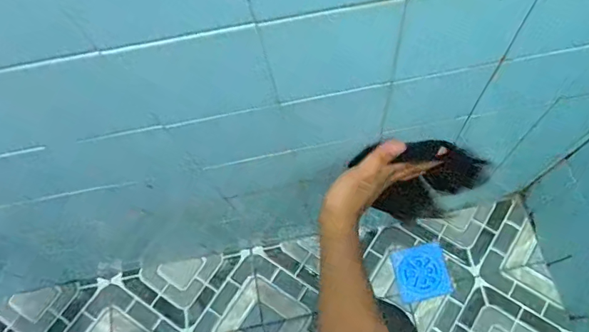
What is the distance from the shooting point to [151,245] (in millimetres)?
917

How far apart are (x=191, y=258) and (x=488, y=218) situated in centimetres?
62.9

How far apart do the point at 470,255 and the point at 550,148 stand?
0.285 meters

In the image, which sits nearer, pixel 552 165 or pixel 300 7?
pixel 300 7

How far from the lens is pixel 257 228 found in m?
0.919

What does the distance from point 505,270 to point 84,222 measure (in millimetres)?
860

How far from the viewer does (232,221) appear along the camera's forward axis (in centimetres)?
92.4

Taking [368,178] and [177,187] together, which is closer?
[368,178]

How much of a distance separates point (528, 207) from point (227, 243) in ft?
2.089

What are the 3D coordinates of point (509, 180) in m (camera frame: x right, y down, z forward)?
(0.440, 0.030, 0.840)

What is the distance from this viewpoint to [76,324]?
2.899ft

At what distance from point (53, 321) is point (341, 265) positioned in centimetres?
67.7

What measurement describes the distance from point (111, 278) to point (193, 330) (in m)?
0.205

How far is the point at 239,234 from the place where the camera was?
0.920 metres

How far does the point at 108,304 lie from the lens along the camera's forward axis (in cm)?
89.1

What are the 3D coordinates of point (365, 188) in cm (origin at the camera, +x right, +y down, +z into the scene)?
(8.7, 2.8, 51.6)

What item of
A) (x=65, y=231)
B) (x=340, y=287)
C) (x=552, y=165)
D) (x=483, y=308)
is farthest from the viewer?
(x=65, y=231)

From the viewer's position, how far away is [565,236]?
0.775m

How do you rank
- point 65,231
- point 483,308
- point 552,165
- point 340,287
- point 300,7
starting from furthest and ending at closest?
point 65,231 → point 483,308 → point 552,165 → point 340,287 → point 300,7

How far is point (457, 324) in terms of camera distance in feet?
2.649

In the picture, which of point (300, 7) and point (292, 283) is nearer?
point (300, 7)

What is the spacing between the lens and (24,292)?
0.895m

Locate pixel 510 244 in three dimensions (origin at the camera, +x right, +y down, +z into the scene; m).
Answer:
(0.448, 0.162, 0.844)
